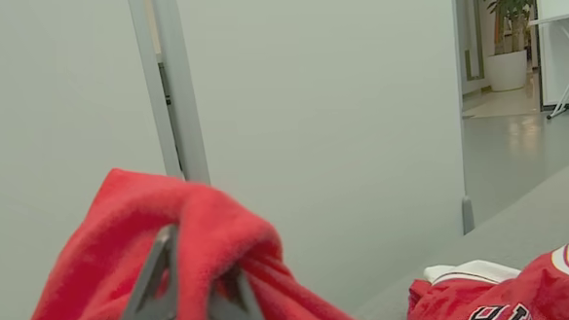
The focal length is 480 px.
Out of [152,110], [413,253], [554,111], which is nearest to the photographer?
[152,110]

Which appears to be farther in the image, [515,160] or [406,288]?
[515,160]

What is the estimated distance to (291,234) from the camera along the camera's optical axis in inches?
35.74

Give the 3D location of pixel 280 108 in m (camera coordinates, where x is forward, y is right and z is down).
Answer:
(0.887, -0.009, -0.091)

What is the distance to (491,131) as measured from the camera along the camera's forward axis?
3672 mm

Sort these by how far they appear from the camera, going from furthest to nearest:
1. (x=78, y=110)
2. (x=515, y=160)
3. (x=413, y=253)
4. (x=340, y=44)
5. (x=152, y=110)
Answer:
1. (x=515, y=160)
2. (x=413, y=253)
3. (x=340, y=44)
4. (x=152, y=110)
5. (x=78, y=110)

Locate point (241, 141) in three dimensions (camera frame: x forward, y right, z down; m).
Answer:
(0.819, -0.072, -0.031)

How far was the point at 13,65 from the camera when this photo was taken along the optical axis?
538 mm

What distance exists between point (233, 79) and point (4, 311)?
19.67 inches

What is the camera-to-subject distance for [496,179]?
249.7 centimetres

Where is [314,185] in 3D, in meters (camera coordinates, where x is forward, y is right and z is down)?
(0.959, 0.056, 0.050)

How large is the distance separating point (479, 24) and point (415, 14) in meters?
3.940

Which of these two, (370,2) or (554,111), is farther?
(554,111)

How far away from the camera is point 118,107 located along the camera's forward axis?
64.9cm

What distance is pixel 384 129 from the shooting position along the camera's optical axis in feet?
3.737

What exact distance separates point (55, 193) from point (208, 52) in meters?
0.334

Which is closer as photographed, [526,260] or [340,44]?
[526,260]

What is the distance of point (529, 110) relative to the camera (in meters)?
4.114

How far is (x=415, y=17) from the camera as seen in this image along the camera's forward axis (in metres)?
1.221

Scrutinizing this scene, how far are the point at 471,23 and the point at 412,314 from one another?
4697 millimetres

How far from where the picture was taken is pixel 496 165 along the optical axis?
2.759 m

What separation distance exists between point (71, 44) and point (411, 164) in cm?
86.3

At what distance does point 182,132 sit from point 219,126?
7.2 cm
